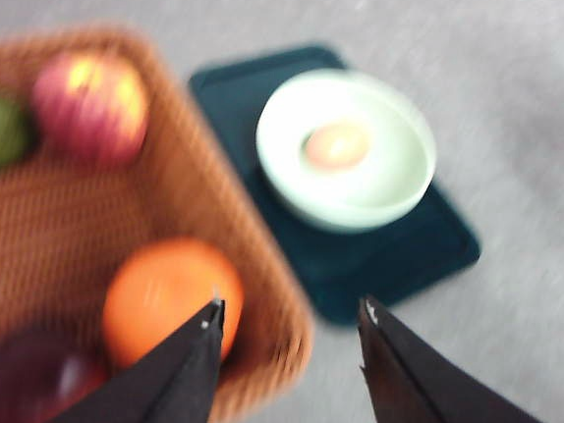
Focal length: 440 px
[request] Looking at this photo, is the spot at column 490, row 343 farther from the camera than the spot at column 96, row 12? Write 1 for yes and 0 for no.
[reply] 0
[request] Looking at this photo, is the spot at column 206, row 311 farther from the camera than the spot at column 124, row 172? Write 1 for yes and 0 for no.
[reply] 0
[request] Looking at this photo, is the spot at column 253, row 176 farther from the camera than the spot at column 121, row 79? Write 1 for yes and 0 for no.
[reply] 1
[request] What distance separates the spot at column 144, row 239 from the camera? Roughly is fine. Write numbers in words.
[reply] three hundred twenty-three millimetres
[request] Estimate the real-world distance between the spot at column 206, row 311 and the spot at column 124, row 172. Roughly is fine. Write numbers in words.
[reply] two hundred fifty-five millimetres
